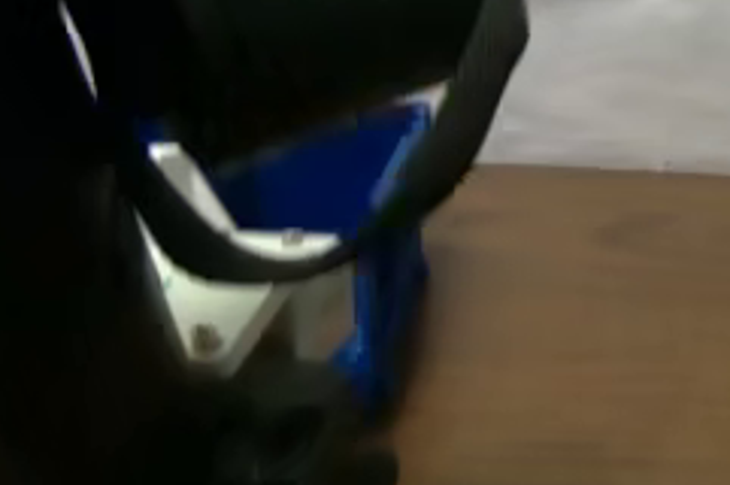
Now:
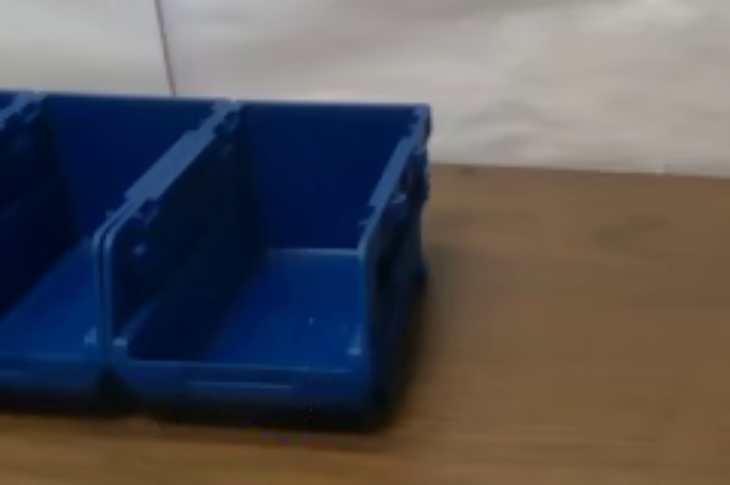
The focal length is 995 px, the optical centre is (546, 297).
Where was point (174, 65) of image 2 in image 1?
hidden
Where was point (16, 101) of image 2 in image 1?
hidden
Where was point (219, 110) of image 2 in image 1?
hidden
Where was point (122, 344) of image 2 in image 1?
hidden
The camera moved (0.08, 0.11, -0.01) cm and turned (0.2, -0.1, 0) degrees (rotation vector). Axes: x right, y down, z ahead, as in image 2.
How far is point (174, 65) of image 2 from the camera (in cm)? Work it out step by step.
In image 1: hidden, so can't triangulate
Estimated depth: about 59.5 cm
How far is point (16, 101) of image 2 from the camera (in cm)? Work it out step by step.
In image 1: hidden, so can't triangulate
Estimated depth: about 46.9 cm
